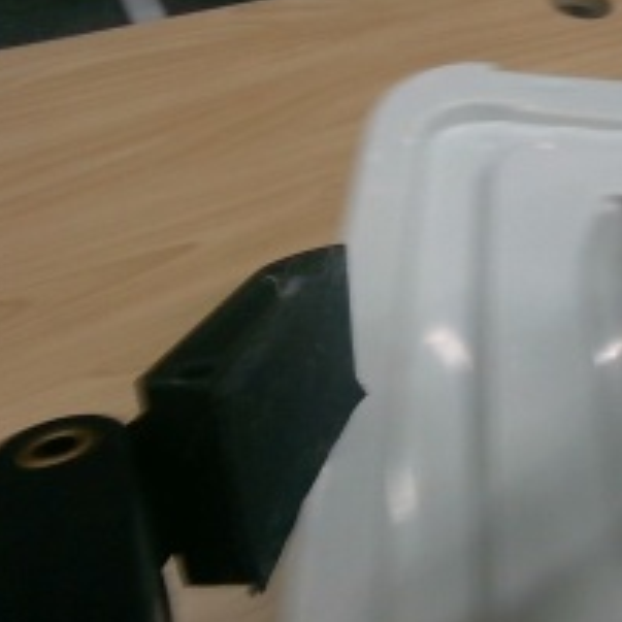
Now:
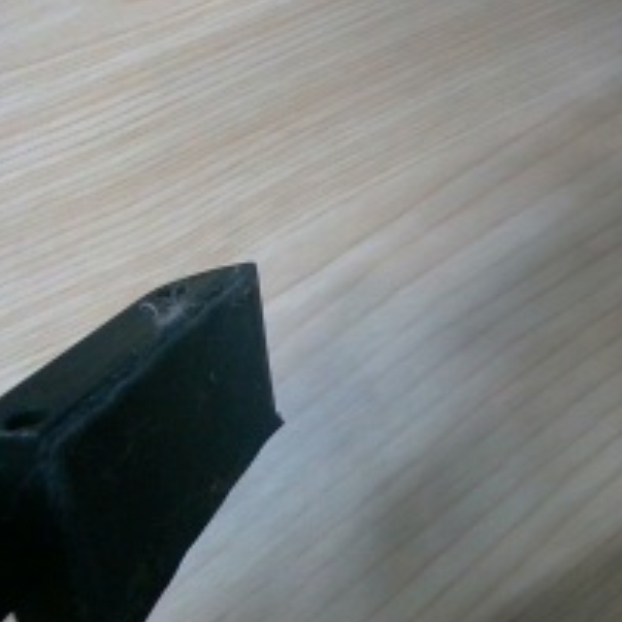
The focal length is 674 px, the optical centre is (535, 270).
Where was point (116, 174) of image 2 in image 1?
hidden
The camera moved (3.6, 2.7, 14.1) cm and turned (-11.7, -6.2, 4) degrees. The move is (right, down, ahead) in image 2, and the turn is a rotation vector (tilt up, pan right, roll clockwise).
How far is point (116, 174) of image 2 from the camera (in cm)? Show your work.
Same point in image 1: hidden, so can't triangulate
Estimated depth ~ 15.4 cm
